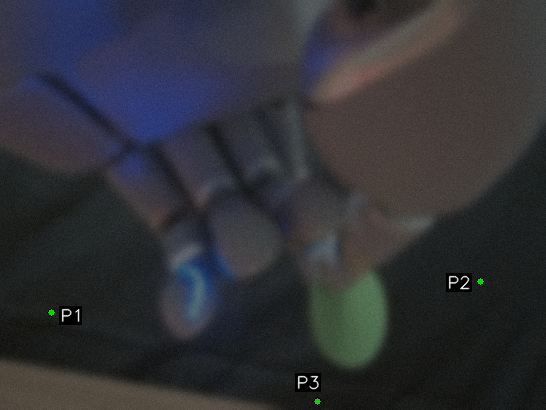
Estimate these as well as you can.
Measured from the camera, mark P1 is 0.482 metres away.
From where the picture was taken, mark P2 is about 0.617 metres away.
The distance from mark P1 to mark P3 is 0.460 metres.
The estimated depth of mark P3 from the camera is 0.528 metres.
